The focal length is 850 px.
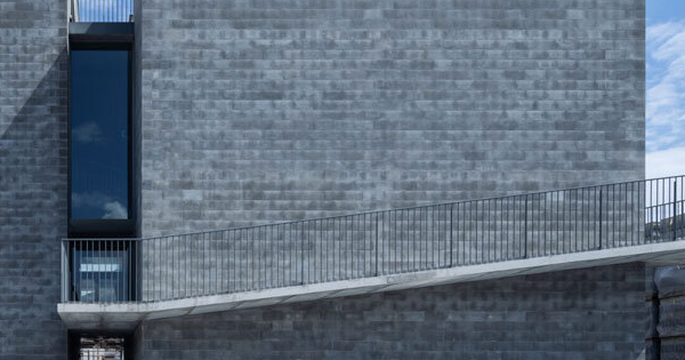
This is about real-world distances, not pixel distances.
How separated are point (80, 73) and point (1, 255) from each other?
379 cm

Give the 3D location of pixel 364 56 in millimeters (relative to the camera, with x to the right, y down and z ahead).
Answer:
(368, -2124, 14681)

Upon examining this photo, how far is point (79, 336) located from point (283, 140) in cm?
645

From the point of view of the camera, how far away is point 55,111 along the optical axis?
15.1 m

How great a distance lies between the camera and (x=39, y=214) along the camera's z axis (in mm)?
14961

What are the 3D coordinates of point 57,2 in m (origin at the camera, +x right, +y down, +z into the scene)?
(-5.29, -3.30, 15.11)

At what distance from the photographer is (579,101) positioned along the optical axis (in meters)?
15.2

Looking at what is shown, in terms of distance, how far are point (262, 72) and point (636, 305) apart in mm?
7450

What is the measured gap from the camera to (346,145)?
47.6ft

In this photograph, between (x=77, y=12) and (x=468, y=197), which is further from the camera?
(x=77, y=12)

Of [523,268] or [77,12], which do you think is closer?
[523,268]

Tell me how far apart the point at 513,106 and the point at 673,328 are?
9.71m

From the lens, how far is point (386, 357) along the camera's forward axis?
14.4m

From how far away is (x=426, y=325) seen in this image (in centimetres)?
1460

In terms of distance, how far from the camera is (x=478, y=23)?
49.3 ft

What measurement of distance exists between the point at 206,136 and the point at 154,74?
1364 mm

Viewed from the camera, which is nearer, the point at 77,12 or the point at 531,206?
the point at 531,206

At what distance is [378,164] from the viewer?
47.8 ft

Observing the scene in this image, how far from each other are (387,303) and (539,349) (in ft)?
8.67

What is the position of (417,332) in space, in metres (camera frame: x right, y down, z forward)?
(1.20, 2.51, 14.57)

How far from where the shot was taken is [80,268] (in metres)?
14.7
